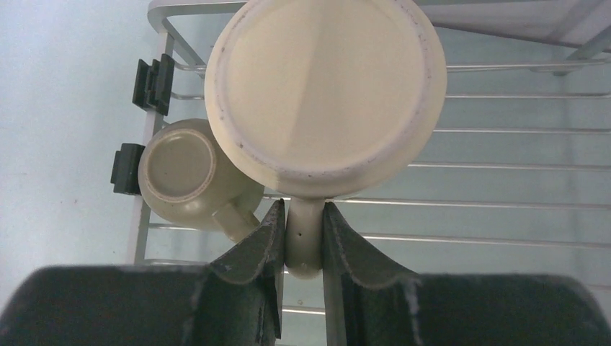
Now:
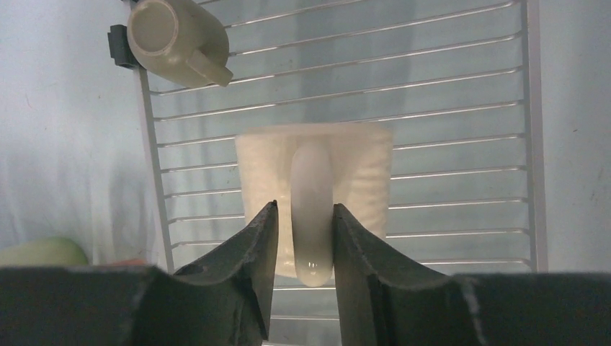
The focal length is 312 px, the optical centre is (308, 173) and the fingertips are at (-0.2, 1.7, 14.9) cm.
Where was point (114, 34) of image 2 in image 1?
[124, 155]
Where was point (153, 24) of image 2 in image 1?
[180, 159]
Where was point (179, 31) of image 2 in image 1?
[213, 176]
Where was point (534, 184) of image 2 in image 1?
out of view
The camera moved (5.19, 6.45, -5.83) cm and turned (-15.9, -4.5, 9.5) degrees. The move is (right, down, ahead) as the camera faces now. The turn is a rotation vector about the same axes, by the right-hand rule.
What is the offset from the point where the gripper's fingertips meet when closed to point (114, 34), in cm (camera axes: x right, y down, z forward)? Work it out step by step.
Same point in image 1: (124, 155)
Lens distortion: small
With the camera's turn undone = (124, 155) rotated by (15.9, 4.5, -9.5) degrees = (141, 97)
Disparity in y = 97 - 34 = 63 px
Pixels from centre = 97 - 173 = -76 px
Depth = (focal length × move down - pixels from centre × move ahead) / disparity = (312 × 6.45 - (-76) × (-5.83)) / 63 = (2012.4 - 443.08) / 63 = 1569.32 / 63 = 24.9 cm
Right of the camera ≈ -15.7 cm
Down from the camera ≈ -11.2 cm
Offset = (right, down, depth) - fingertips = (-15.7, -11.2, 24.9) - (-0.2, 1.7, 14.9) = (-15.5, -12.9, 10.0) cm
Between the fingers? no
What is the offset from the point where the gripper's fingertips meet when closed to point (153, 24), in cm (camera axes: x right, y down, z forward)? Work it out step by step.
Same point in image 1: (180, 159)
Lens distortion: small
With the camera's turn undone = (180, 159) rotated by (15.9, 4.5, -9.5) degrees = (195, 91)
Disparity in y = 91 - 24 = 67 px
Pixels from centre = 91 - 173 = -82 px
Depth = (focal length × move down - pixels from centre × move ahead) / disparity = (312 × 6.45 - (-82) × (-5.83)) / 67 = (2012.4 - 478.06) / 67 = 1534.34 / 67 = 22.9 cm
Right of the camera = (x - centre x) × depth / focal length = (153 - 308) × 22.9 / 312 = -11.4 cm
Down from the camera = (y - centre y) × depth / focal length = (24 - 173) × 22.9 / 312 = -10.9 cm
Offset = (right, down, depth) - fingertips = (-11.4, -10.9, 22.9) - (-0.2, 1.7, 14.9) = (-11.2, -12.6, 8.0) cm
Between the fingers? no
